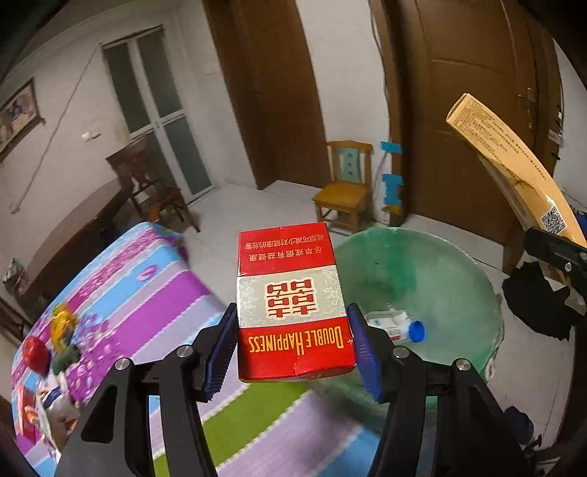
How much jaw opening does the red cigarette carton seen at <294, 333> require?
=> I'd put it at 5.3 cm.
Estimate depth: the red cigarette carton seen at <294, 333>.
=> 10.0 cm.
